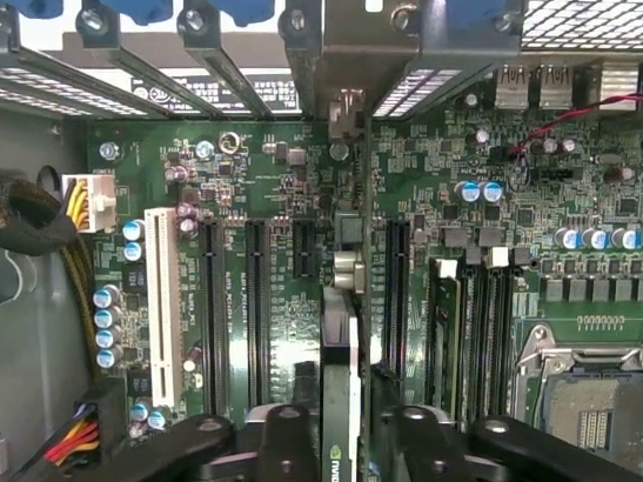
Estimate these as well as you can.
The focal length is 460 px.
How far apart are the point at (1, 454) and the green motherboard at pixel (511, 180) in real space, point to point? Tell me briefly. Best guess: 22.5 cm.
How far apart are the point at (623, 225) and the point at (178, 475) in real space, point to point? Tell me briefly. Best guess: 20.8 cm.
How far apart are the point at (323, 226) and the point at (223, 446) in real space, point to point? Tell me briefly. Best guess: 12.2 cm.
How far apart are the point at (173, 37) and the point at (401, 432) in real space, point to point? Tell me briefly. Best guess: 9.5 cm.
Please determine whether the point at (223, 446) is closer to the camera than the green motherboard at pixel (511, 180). Yes.
